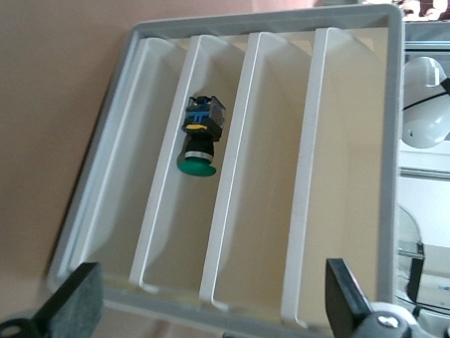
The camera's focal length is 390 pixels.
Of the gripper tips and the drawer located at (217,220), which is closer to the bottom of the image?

the gripper tips

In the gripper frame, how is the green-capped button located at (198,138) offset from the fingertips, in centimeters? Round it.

left 3 cm; up 3 cm; forward 23 cm

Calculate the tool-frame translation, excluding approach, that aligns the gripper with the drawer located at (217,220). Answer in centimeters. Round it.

left 1 cm; down 3 cm

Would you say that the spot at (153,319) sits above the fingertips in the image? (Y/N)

N

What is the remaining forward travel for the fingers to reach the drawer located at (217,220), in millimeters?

~150 mm

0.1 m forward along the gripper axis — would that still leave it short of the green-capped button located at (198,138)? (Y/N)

Y

